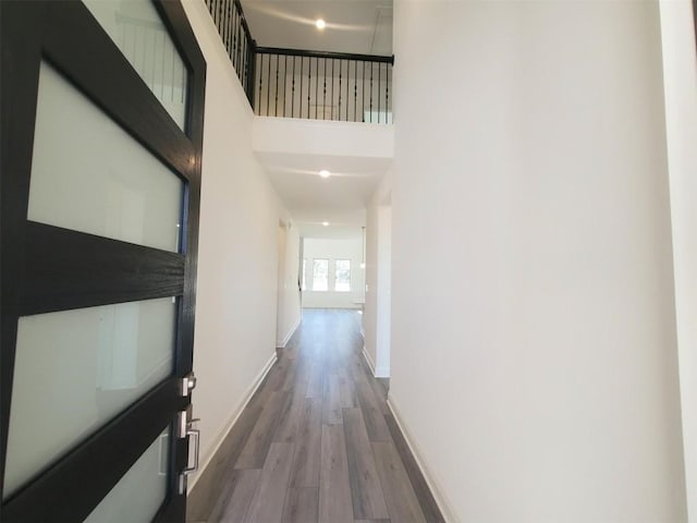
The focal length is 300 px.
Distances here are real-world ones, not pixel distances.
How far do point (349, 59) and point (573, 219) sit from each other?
10.9ft

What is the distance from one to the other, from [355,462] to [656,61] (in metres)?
2.39

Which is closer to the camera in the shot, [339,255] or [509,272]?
[509,272]

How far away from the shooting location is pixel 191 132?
1081mm

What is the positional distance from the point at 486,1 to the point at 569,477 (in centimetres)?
179

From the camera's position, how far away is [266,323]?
3904mm

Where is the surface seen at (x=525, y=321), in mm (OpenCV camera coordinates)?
(593, 202, 1021)

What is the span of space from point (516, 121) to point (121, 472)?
154 cm

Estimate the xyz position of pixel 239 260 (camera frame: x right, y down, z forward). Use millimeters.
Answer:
(-952, -5, 2650)

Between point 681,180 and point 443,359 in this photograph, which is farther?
point 443,359

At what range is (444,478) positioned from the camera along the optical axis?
64.5 inches

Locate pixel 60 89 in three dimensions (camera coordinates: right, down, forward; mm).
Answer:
(-530, -316, 561)

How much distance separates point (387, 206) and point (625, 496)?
3468mm

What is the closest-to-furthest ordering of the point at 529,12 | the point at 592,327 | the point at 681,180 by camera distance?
the point at 681,180 → the point at 592,327 → the point at 529,12

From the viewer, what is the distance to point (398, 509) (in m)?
1.68

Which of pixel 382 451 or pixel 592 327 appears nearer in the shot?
pixel 592 327

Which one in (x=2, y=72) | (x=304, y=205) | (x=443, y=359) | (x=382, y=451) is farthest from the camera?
(x=304, y=205)

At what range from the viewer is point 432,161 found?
1.94 m

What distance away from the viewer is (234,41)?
2820mm

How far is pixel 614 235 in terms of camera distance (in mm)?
733

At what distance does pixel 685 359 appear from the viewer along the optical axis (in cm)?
53

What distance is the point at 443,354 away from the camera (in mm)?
1698

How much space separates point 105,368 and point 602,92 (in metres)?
1.41
